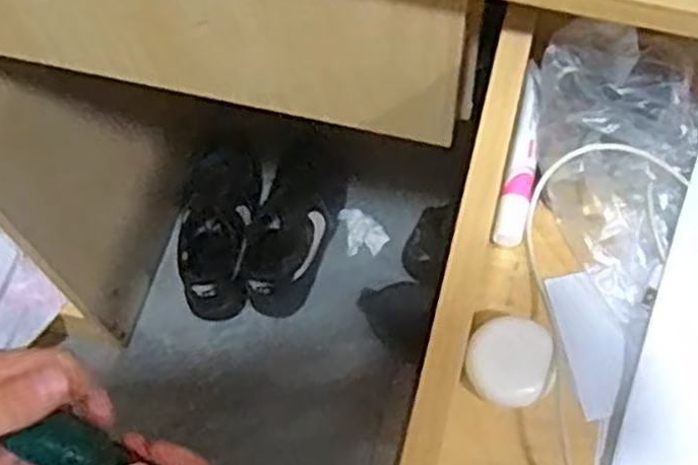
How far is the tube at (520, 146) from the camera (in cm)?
45.6
